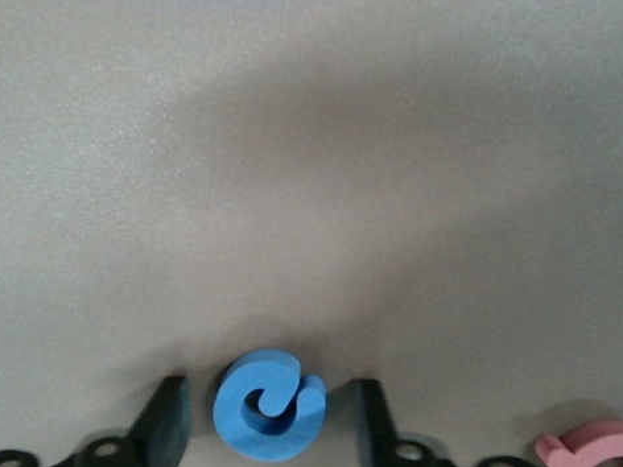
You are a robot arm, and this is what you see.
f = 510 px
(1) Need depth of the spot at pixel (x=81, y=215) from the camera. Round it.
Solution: 14 cm
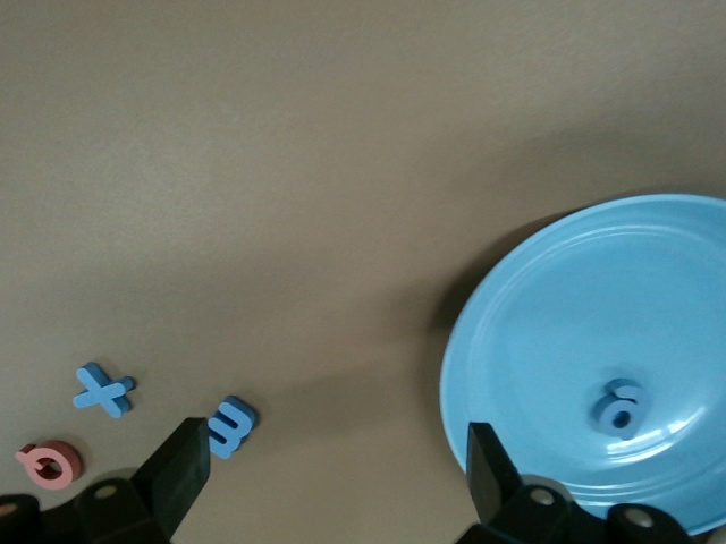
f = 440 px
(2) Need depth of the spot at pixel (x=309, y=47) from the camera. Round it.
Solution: 21 cm
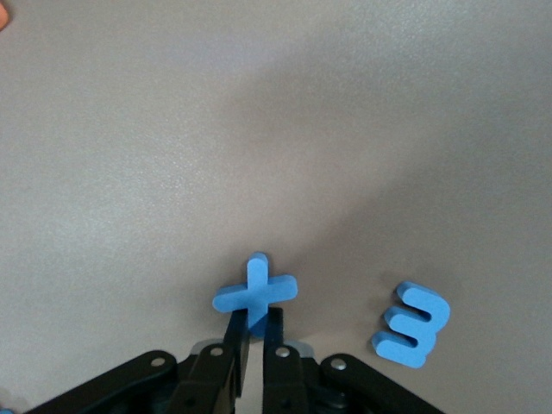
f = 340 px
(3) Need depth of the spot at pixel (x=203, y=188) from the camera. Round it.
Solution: 15 cm
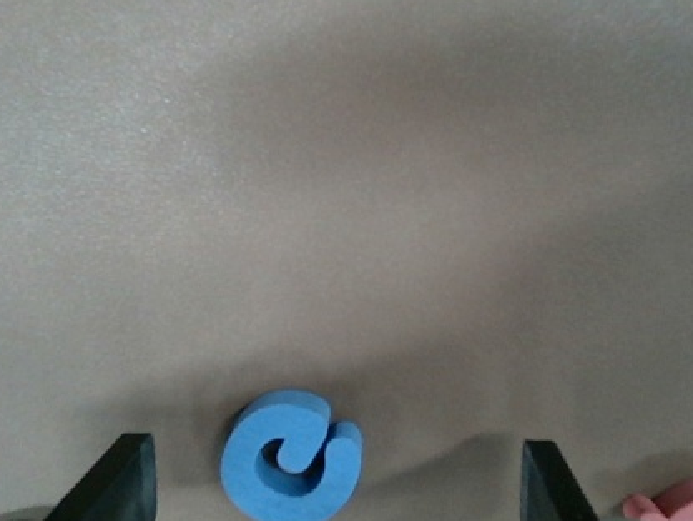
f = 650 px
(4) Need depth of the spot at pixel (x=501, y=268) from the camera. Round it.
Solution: 15 cm
